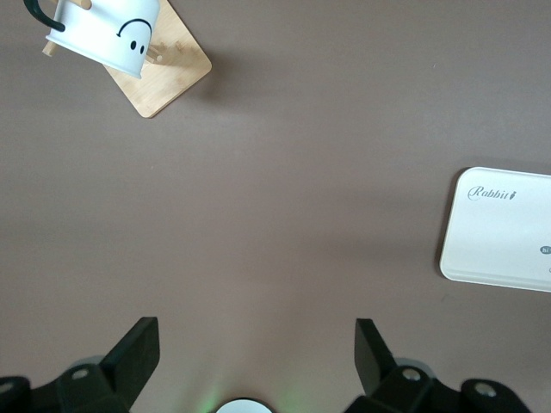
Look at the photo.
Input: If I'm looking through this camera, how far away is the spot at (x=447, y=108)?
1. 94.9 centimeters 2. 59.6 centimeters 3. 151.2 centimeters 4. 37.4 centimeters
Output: 2.
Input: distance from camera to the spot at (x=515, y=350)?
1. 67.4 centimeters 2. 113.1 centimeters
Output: 1.
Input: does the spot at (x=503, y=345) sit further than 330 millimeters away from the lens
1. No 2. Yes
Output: 2.
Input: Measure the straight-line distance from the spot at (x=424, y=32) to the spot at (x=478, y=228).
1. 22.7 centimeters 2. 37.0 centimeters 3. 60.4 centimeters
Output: 2.
